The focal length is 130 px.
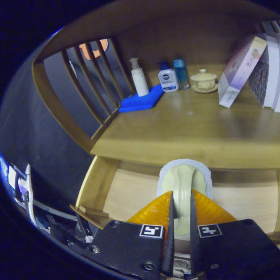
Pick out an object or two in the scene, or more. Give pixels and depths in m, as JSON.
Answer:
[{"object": "white pump bottle", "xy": [140, 82], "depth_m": 0.426}, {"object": "pulled-open wooden drawer", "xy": [96, 187], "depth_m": 0.331}, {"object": "countertop", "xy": [199, 128], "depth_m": 0.243}, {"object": "lidded tea cup", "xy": [203, 81], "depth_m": 0.295}, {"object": "folded blue cloth", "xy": [141, 102], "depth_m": 0.398}, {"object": "small white-and-blue bottle", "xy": [167, 79], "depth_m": 0.381}]

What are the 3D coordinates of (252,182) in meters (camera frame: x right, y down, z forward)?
(0.258, 0.124, 0.191)

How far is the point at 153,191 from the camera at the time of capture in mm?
312

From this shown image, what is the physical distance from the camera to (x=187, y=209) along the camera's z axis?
0.348ft

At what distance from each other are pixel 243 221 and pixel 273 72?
0.324 meters

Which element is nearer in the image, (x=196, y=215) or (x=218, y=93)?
(x=196, y=215)

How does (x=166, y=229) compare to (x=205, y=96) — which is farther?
(x=205, y=96)

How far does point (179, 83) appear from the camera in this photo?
391mm

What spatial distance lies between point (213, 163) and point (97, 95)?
0.377 meters

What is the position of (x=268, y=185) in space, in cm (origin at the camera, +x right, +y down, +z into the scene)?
(29.4, 13.4, 15.9)

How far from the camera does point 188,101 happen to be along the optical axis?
33.5 centimetres

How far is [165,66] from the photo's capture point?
34.7 cm

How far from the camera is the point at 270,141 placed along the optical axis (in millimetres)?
137

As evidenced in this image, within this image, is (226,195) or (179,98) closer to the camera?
(226,195)

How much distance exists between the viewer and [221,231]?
0.140 ft

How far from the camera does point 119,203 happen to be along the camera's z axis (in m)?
0.328

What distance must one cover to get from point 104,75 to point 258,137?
0.499 meters

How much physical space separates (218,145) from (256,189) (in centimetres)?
17.6
